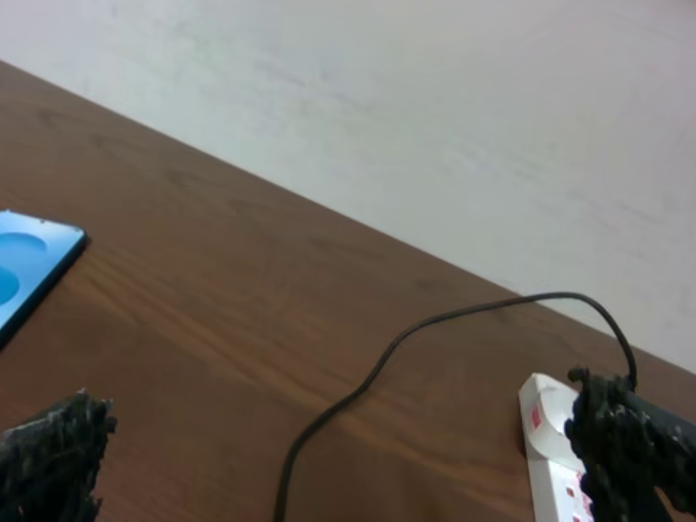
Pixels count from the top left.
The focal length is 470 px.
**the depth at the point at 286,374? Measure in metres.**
0.348

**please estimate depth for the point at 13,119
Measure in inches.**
21.3

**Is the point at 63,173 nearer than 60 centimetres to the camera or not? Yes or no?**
yes

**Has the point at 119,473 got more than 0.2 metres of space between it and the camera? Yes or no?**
yes

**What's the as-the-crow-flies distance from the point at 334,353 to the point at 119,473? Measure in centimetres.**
18.6

